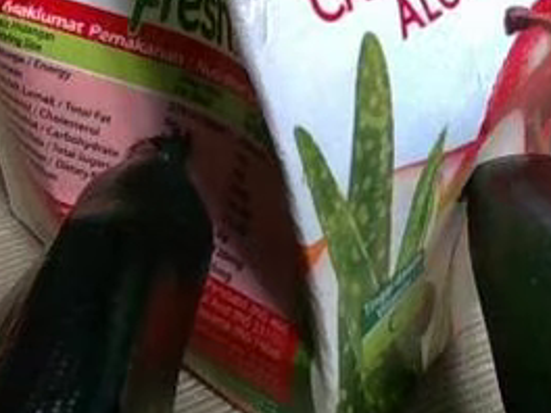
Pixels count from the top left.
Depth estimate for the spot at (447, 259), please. 0.108 m
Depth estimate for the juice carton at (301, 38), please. 0.084 m
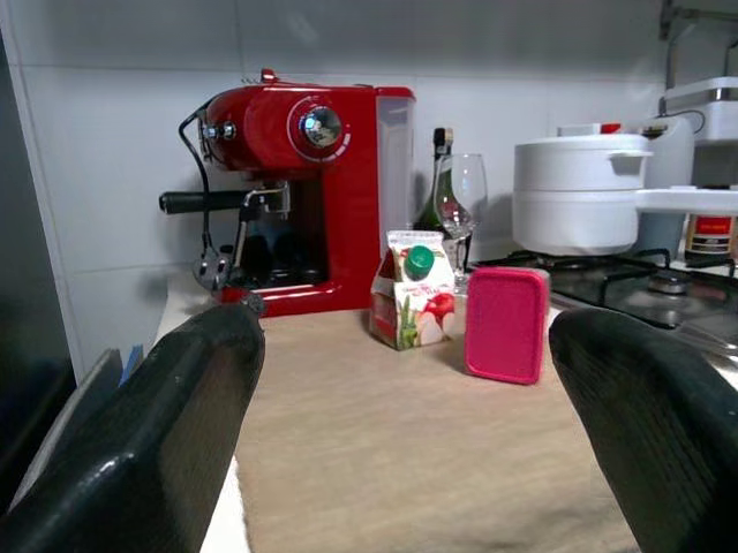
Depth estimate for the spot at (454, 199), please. 0.720 m
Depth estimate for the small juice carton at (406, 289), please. 0.472 m
